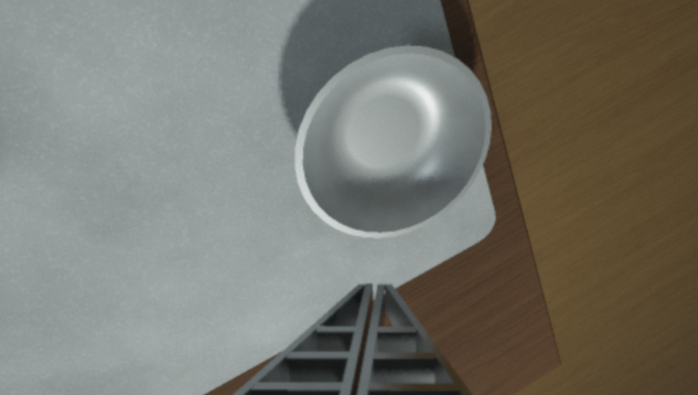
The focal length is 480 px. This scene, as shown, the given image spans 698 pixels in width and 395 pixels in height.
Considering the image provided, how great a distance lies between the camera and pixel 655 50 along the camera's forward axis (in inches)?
43.13

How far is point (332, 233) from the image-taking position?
10.04 inches

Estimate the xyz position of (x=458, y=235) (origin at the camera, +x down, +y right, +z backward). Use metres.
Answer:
(0.024, 0.068, -0.282)

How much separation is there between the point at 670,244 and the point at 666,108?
2.073 feet

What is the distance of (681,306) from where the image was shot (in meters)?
1.860

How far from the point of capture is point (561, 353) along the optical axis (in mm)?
1751

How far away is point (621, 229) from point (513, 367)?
128.3 centimetres

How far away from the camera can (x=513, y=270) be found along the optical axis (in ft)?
1.046

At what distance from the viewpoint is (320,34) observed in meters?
0.201

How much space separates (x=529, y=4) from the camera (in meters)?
0.950

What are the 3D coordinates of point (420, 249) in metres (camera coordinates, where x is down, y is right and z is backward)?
(0.032, 0.044, -0.279)

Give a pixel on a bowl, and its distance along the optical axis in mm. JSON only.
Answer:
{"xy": [392, 141], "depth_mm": 231}

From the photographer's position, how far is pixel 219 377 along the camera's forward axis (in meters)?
0.288
